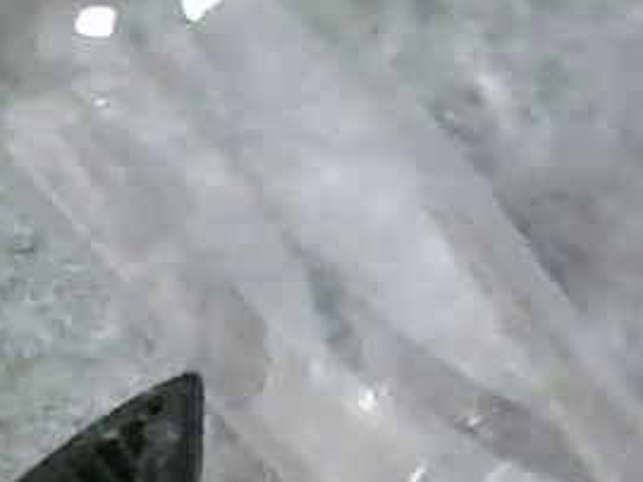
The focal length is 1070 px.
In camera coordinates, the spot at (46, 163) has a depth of 0.144 meters.
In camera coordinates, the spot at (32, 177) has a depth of 0.145 meters.
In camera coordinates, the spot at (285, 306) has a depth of 0.147 meters.
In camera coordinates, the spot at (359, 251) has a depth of 0.147 meters.
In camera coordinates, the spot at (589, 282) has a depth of 0.157 meters.
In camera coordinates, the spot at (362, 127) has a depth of 0.145 meters.
